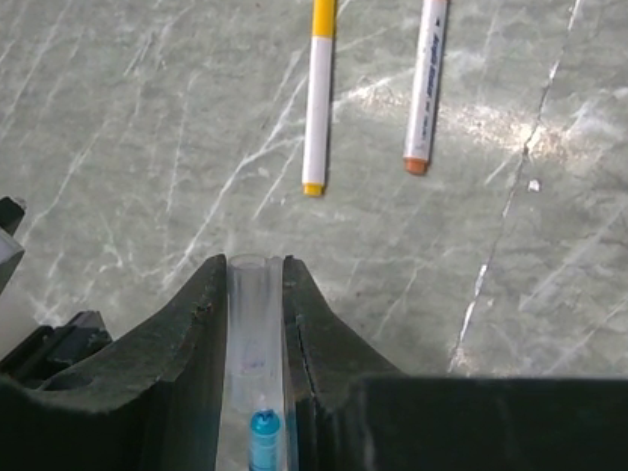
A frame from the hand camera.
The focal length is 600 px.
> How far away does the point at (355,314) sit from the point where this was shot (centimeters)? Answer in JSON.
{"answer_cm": 33.8}
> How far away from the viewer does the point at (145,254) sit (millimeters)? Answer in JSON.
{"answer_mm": 416}
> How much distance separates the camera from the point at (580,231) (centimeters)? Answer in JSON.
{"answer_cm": 28.3}
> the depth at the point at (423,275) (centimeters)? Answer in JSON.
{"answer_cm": 31.9}
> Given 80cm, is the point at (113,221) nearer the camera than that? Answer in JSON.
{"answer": true}
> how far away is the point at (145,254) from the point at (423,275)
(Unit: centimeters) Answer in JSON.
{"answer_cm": 20.2}
